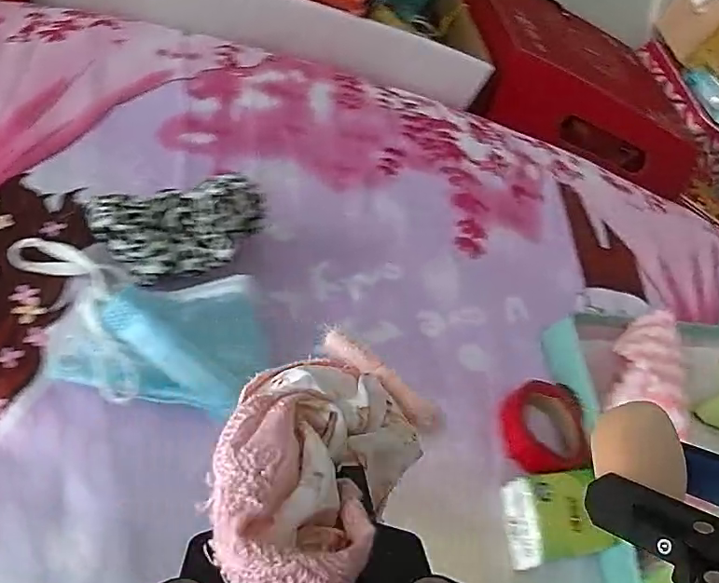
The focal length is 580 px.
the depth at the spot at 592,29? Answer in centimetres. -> 73.5
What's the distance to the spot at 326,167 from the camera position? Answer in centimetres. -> 37.1
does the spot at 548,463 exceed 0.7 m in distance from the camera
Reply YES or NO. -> NO
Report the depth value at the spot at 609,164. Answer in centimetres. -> 64.0
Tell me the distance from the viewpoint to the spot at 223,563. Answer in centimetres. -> 8.1
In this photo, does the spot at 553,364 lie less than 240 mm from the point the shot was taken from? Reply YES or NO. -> NO
